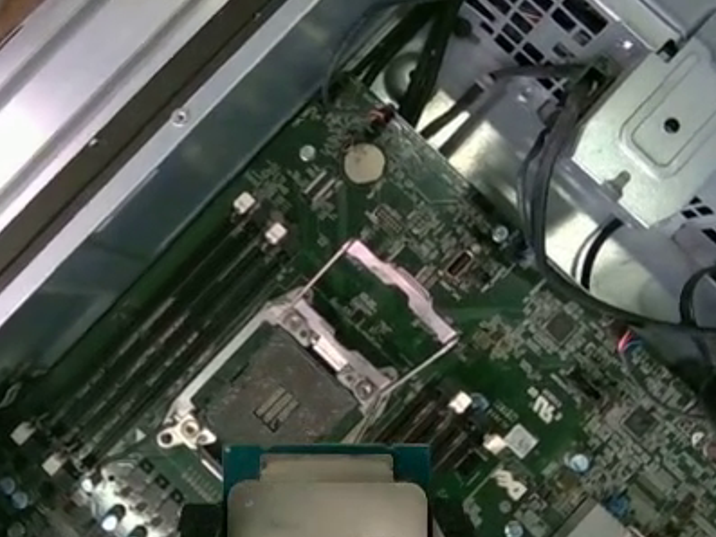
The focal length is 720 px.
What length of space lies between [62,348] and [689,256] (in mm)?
315

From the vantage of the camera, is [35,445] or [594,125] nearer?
[594,125]

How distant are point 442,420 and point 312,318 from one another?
78 millimetres

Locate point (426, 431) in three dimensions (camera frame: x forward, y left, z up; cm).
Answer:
(34.3, -3.1, -7.6)

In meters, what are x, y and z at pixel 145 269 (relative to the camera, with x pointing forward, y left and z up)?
(0.336, 0.102, 0.000)

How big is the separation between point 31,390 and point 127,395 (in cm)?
4.6

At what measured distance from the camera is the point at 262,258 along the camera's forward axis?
340 mm

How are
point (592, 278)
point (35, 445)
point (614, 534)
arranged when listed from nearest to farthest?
point (35, 445) < point (614, 534) < point (592, 278)

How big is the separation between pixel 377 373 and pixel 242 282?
3.02 inches

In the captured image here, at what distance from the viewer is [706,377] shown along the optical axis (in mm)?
352

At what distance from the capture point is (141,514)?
0.330m

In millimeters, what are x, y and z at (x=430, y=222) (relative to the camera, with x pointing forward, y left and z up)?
(352, -34, 22)

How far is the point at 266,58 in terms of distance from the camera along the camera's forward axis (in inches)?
7.98

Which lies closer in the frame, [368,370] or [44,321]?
[44,321]

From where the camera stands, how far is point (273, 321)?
1.115 ft

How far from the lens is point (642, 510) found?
355mm

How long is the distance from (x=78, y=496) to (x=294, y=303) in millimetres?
137

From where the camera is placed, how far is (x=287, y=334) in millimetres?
339

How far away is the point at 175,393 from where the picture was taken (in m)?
0.335

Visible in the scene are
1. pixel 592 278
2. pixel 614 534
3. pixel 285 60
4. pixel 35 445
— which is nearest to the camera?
pixel 285 60

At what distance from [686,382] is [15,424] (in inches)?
12.93

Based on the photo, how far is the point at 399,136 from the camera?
0.353 m

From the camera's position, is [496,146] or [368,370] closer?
[368,370]
